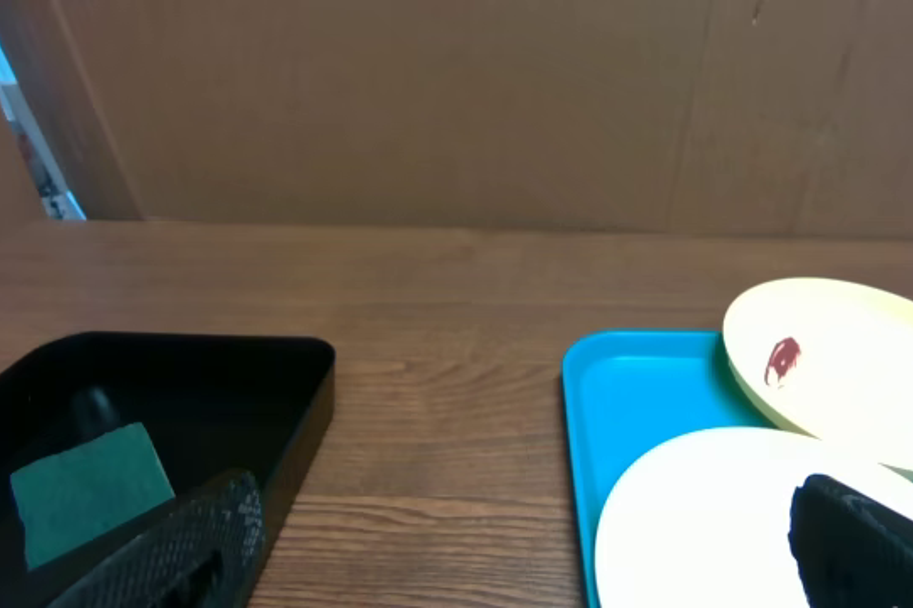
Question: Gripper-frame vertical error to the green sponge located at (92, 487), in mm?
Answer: You'd move 119 mm down.

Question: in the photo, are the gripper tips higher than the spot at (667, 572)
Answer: Yes.

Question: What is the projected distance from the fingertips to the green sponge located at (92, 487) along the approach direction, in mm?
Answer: 123 mm from the fingertips.

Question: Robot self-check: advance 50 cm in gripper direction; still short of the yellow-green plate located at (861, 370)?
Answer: no

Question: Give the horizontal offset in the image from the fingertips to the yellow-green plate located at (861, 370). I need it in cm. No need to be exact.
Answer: It comes to 24 cm to the right.

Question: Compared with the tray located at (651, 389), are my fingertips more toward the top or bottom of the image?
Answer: The fingertips are nearer the bottom of the image than the tray located at (651, 389).

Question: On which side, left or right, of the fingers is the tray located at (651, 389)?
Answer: Right, judging by the image.

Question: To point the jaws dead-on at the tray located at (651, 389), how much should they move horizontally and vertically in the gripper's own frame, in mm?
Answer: Move 84 mm to the right and 145 mm down.

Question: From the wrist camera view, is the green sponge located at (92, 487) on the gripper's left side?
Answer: yes

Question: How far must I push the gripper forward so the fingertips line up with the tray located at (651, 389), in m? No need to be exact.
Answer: Roughly 0.24 m.

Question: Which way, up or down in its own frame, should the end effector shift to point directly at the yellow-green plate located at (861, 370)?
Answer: Move the gripper down.

